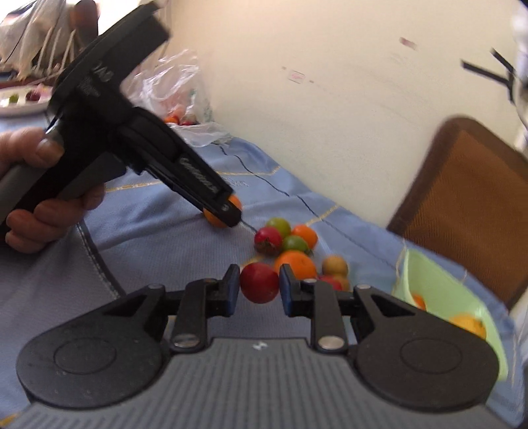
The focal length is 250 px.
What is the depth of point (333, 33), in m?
0.410
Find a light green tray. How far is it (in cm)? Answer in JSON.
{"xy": [446, 297], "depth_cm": 25.2}
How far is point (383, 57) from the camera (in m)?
0.371
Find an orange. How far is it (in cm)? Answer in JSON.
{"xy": [303, 267], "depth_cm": 19.9}
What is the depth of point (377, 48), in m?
0.372
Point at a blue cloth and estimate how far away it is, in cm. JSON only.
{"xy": [149, 236], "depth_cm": 19.7}
